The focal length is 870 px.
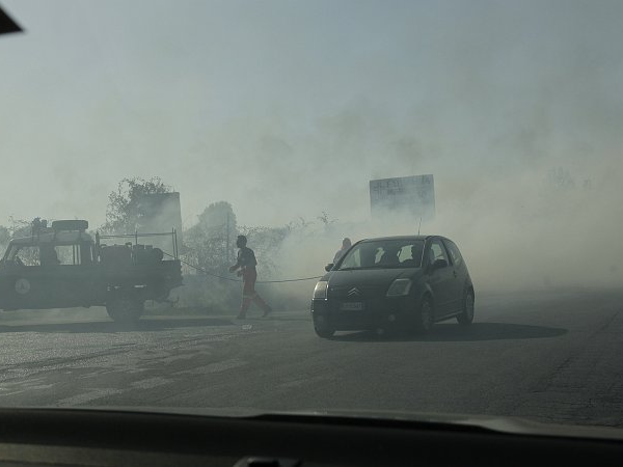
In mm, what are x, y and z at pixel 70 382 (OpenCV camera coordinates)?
(-2546, 1572, 9092)

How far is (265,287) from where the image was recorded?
32122 mm

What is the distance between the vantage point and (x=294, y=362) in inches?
392

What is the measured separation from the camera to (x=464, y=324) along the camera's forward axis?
14572mm

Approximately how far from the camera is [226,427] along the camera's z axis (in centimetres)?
260

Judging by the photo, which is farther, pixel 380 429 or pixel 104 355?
pixel 104 355

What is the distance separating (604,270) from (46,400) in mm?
39408

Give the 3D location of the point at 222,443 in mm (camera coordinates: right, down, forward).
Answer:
(-256, 606, 2494)

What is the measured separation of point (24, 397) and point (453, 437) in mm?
6569

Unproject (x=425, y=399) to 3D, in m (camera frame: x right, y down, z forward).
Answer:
(0.93, 1.36, 7.15)

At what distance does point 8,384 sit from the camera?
9.21 m

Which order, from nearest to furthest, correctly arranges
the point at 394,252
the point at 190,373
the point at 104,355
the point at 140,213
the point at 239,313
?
the point at 190,373 < the point at 104,355 < the point at 394,252 < the point at 239,313 < the point at 140,213

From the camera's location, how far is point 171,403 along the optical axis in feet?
24.0

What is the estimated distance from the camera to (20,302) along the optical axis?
1923 cm

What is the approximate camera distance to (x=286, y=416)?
2.71 m

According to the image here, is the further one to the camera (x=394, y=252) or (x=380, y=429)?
(x=394, y=252)

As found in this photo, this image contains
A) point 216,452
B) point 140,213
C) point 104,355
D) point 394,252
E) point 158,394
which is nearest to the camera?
point 216,452

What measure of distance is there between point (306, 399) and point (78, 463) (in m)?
4.92

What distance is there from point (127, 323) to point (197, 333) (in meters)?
4.91

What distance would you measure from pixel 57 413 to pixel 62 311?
76.4ft

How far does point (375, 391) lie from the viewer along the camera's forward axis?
7592mm

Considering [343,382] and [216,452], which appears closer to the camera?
[216,452]

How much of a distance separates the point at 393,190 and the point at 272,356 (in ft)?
130
